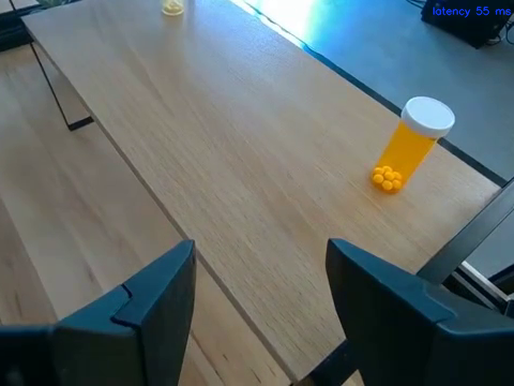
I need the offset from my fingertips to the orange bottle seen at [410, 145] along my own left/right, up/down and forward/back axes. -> 91 millimeters to the right, 12 millimeters up and 101 millimeters forward in the gripper frame.
